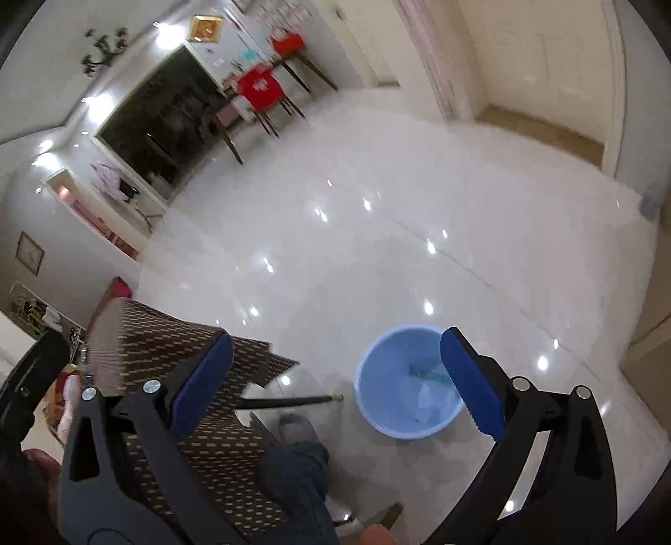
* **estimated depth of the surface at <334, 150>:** 1.764 meters
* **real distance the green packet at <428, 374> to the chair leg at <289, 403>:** 0.399 meters
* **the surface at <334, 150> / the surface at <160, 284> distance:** 2.071 meters
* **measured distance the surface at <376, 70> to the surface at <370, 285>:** 2.318 meters
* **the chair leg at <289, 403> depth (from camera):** 0.591 meters
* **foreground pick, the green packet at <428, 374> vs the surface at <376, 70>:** the green packet at <428, 374>
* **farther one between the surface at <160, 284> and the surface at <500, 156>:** the surface at <160, 284>
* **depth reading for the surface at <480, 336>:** 0.690 meters
